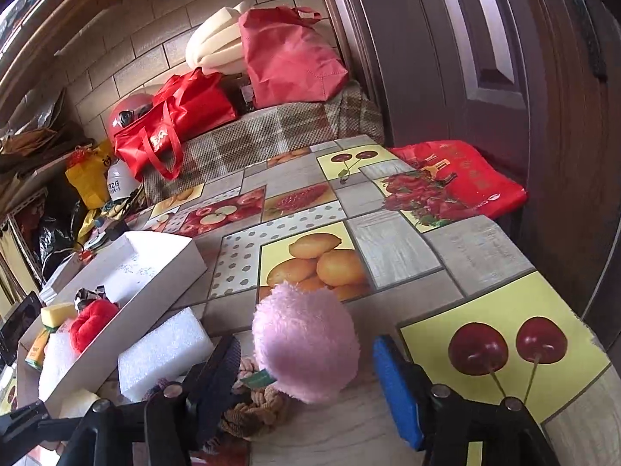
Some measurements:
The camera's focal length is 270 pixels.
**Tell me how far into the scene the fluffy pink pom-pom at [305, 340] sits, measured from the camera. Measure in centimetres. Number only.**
12.4

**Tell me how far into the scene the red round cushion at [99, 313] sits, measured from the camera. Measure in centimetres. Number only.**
20.2

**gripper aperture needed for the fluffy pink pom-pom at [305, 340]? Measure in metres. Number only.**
0.056

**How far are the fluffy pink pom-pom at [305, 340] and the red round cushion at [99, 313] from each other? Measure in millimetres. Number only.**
219

